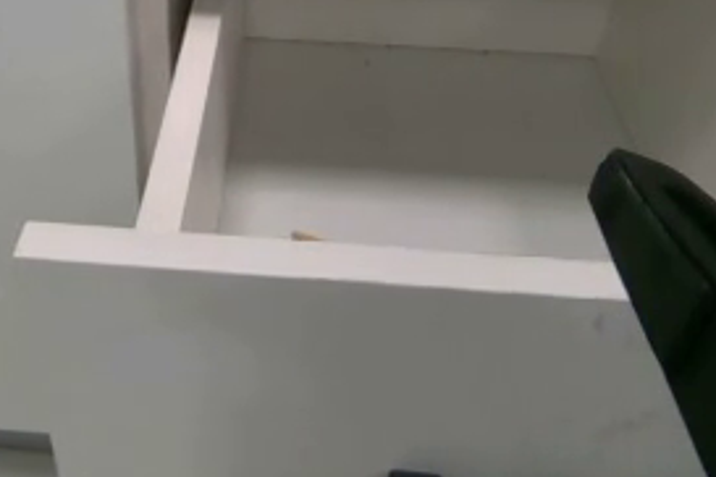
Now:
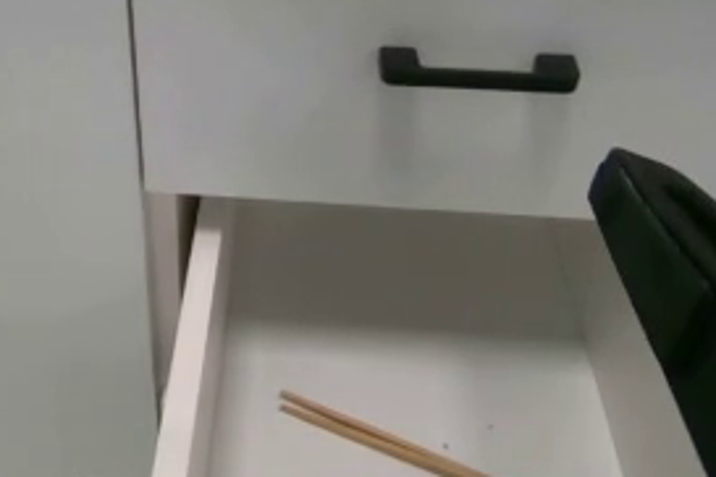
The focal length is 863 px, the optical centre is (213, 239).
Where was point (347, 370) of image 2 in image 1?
[372, 213]
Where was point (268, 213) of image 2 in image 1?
[275, 61]
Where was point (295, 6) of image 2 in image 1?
out of view
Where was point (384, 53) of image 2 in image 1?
out of view
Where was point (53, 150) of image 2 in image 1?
out of view
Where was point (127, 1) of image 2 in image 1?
out of view
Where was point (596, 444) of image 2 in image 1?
hidden
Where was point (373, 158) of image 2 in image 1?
out of view
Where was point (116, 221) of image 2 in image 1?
out of view
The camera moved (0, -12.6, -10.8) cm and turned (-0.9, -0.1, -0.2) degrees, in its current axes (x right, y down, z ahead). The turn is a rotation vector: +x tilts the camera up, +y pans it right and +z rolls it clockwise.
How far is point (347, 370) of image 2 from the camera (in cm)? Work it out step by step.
Match in image 1: (372, 213)
Lens distortion: small
Corrected for the turn = (372, 213) rotated by (0.9, 0.1, 0.2) degrees = (374, 200)
Shift in y = 200 - 370 = -170 px
Pixels from centre = 200 - 239 = -39 px
Depth = (focal length × move down - pixels from centre × move ahead) / shift = (863 × (-12.6) - (-39) × (-10.8)) / (-170) = (-10873.8 - 421.2) / (-170) = -11295 / (-170) = 66.4 cm
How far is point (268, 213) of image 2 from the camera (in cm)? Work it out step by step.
Match in image 1: (275, 61)
Lens distortion: small
Corrected for the turn = (275, 61) rotated by (0.9, 0.1, 0.2) degrees = (277, 47)
Shift in y = 47 - 213 = -166 px
Pixels from centre = 47 - 239 = -192 px
Depth = (focal length × move down - pixels from centre × move ahead) / shift = (863 × (-12.6) - (-192) × (-10.8)) / (-166) = (-10873.8 - 2073.6) / (-166) = -12947.4 / (-166) = 78.0 cm
